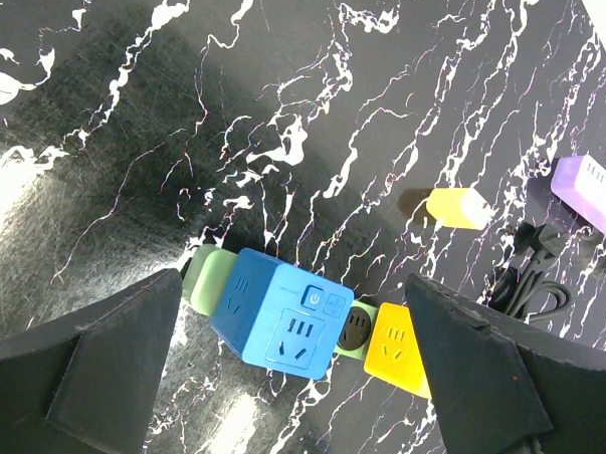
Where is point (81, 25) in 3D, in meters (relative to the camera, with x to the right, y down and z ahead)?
(-0.136, -0.124, 0.238)

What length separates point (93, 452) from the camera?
0.285 feet

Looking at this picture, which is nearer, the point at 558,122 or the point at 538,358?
the point at 538,358

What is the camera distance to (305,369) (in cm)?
23.0

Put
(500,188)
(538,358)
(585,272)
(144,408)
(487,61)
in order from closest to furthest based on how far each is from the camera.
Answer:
1. (538,358)
2. (144,408)
3. (487,61)
4. (500,188)
5. (585,272)

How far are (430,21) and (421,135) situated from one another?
108mm

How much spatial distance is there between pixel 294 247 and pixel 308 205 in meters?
0.037

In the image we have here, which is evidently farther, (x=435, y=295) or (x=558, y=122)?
(x=558, y=122)

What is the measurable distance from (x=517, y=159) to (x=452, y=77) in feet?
0.451

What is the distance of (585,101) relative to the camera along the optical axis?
52.3cm

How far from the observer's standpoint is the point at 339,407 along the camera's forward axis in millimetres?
359

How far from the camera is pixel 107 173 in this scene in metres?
0.251

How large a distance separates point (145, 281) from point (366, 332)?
0.237 m

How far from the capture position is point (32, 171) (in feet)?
0.759

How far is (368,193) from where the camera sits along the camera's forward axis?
356mm

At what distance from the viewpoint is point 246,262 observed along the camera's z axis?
24.3 cm

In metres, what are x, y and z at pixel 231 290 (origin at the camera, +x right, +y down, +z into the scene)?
(-0.045, 0.040, 0.245)

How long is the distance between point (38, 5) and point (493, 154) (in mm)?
427

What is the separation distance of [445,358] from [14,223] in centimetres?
24.6

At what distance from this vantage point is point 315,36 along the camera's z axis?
31.7cm

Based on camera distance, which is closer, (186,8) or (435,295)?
(435,295)

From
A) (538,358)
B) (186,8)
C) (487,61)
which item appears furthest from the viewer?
(487,61)

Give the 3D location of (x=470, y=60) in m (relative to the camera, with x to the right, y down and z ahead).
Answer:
(0.174, -0.173, 0.408)
